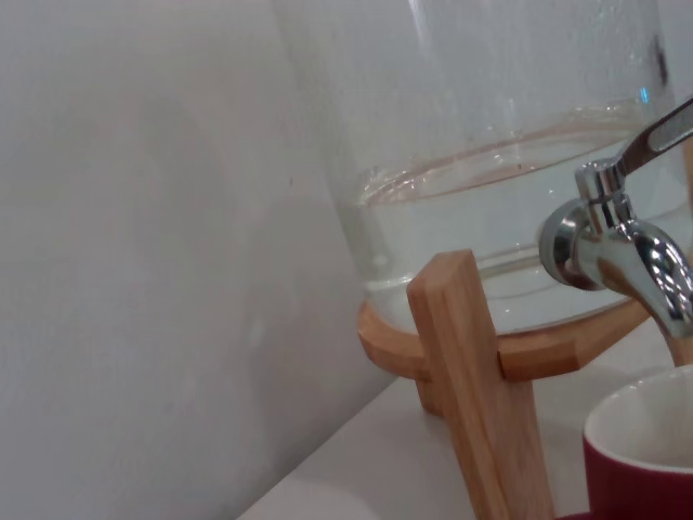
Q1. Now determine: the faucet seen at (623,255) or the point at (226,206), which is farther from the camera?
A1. point at (226,206)

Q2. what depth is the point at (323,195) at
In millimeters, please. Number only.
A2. 438

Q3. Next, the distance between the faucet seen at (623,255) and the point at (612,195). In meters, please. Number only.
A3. 0.019

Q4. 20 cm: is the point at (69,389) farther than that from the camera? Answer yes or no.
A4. Yes.

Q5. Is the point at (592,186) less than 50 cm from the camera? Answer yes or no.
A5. Yes.

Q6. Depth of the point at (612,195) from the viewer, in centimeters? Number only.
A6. 20.6

